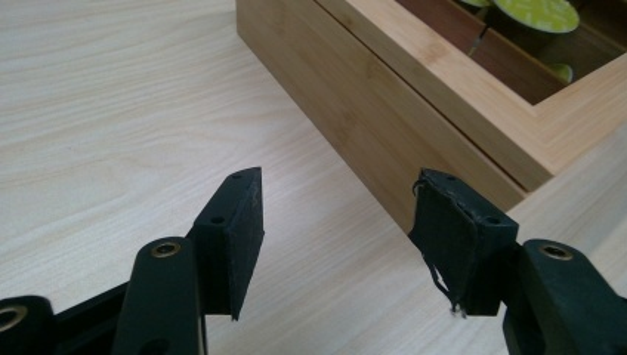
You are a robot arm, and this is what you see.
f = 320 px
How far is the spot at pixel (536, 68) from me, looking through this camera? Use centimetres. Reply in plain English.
The camera sees the spot at pixel (536, 68) at a depth of 16.3 centimetres.

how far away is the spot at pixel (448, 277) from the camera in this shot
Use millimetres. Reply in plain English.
The distance from the camera to the spot at pixel (448, 277) is 82 millimetres.

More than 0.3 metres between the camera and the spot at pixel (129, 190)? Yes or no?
no

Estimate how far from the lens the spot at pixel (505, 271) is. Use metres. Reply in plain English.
Looking through the camera, the spot at pixel (505, 271) is about 0.073 metres away.

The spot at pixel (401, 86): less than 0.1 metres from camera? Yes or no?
no

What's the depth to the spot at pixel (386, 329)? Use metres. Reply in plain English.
The spot at pixel (386, 329) lies at roughly 0.151 metres from the camera.

